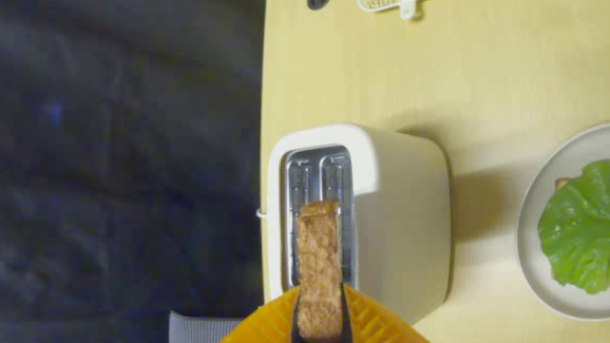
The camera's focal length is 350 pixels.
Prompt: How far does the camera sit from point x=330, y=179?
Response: ~28.2 cm.

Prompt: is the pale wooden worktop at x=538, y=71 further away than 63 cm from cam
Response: No.

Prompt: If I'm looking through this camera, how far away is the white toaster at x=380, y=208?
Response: ~25.1 cm.

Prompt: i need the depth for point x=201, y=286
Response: ~83.0 cm.

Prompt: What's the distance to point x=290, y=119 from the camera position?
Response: ~56.7 cm.

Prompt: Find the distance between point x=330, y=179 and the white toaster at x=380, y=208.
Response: ~5.2 cm.

